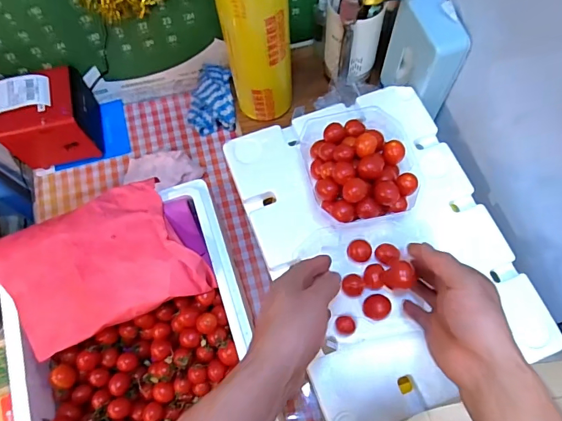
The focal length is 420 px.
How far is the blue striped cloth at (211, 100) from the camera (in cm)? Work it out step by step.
Edge pixels: (210, 64), (210, 135)
Actual span ≈ 13.1 cm
Span in the image = 135 − 64 = 71 px
Distance = focal length × actual span / span in the image = 420 × 13.1 / 71 = 77.5 cm
